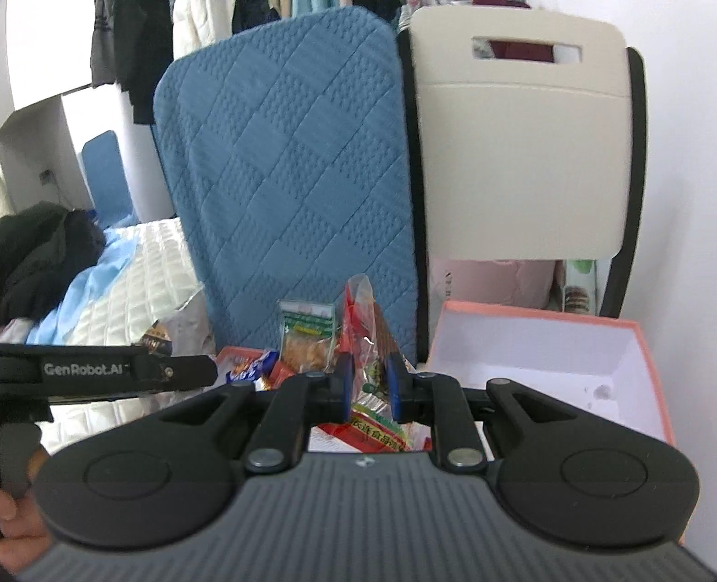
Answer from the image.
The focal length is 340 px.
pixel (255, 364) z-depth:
508 mm
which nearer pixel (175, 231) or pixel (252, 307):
pixel (252, 307)
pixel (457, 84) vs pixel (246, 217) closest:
pixel (457, 84)
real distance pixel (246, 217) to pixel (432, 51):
316 mm
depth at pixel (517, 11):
262 mm
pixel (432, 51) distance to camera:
315 mm
